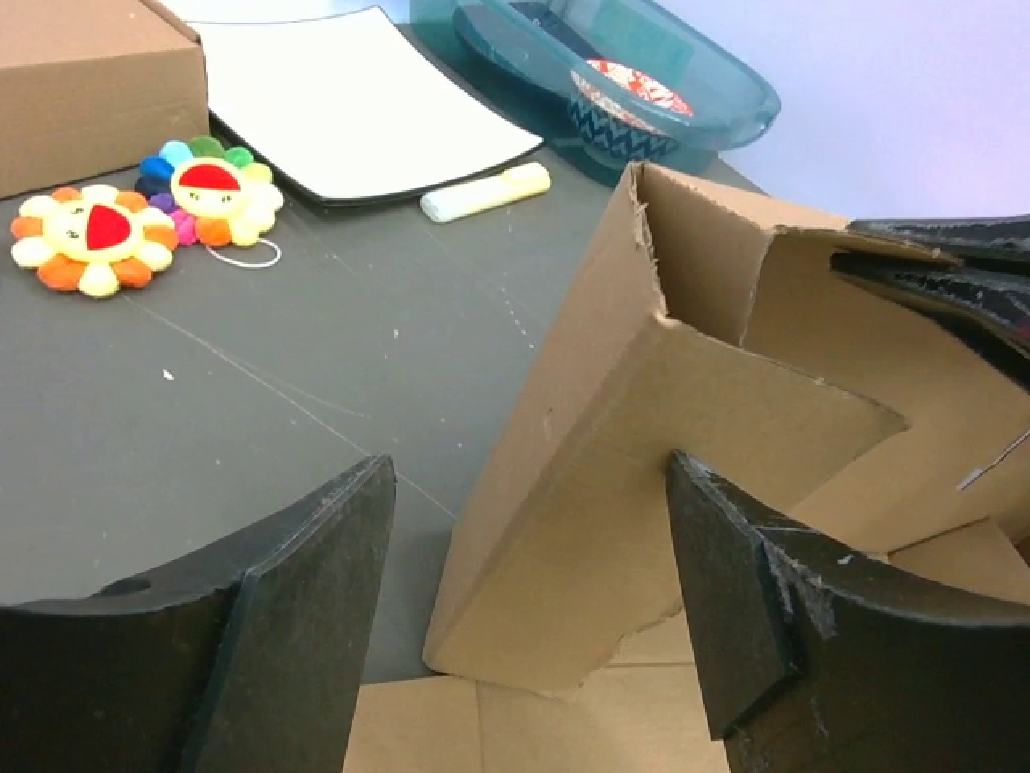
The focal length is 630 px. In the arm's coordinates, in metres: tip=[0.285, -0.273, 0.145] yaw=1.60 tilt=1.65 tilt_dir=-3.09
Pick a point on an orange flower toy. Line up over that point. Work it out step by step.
Orange flower toy: pixel (94, 240)
Spot straight below the gripper: (460, 592)
Offset right in the image ~ -0.181 m
Offset up in the image ~ 0.160 m
Image right, in the arm's axes = (cos(yaw), sin(yaw)) = (cos(1.60), sin(1.60)) = (-0.029, 1.000)
Image up, in the arm's axes = (-sin(yaw), cos(yaw)) = (-1.000, -0.029)
Move = offset right * image right + offset up * image up = -0.181 * (-0.029, 1.000) + 0.160 * (-1.000, -0.029) = (-0.155, -0.186) m
Goal = tip + move = (0.285, -0.273) + (-0.155, -0.186) = (0.130, -0.459) m
Distance to move = sqrt((-0.155)**2 + (-0.186)**2) = 0.242 m
Lined up to begin with (within 0.02 m)? 0.242 >= 0.02, so no
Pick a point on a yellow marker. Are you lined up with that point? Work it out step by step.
Yellow marker: pixel (527, 181)
Spot straight below the gripper: (460, 592)
Offset right in the image ~ 0.031 m
Offset up in the image ~ 0.348 m
Image right, in the arm's axes = (cos(yaw), sin(yaw)) = (cos(1.60), sin(1.60)) = (-0.029, 1.000)
Image up, in the arm's axes = (-sin(yaw), cos(yaw)) = (-1.000, -0.029)
Move = offset right * image right + offset up * image up = 0.031 * (-0.029, 1.000) + 0.348 * (-1.000, -0.029) = (-0.349, 0.021) m
Goal = tip + move = (0.285, -0.273) + (-0.349, 0.021) = (-0.064, -0.252) m
Distance to move = sqrt((-0.349)**2 + 0.021**2) = 0.350 m
Lined up (within 0.02 m)? 0.350 >= 0.02, so no
